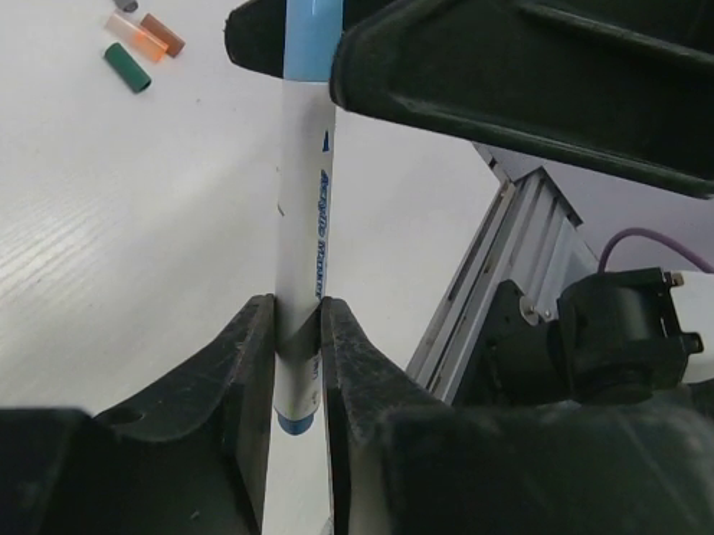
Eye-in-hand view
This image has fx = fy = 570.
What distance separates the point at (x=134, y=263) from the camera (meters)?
Roughly 0.298 m
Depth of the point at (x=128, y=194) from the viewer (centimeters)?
Roughly 31.0 cm
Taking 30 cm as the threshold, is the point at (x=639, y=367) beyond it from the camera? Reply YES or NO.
YES
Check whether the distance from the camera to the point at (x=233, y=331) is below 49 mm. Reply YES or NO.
NO
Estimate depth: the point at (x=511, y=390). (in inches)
Roughly 18.0 in
